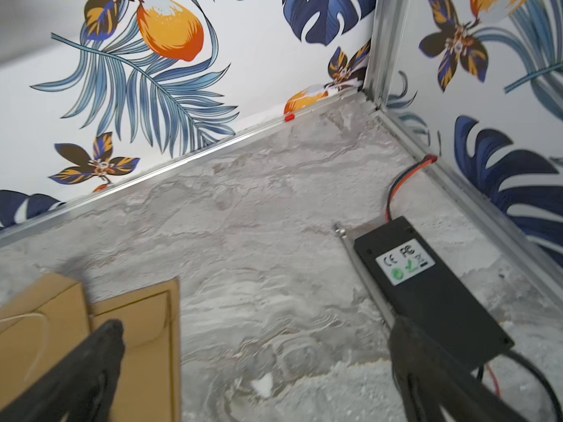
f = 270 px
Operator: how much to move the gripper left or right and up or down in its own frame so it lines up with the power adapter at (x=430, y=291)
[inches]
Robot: right: 6.7 in; down: 5.1 in
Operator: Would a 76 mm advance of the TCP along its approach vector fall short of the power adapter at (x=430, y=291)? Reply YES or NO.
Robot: YES
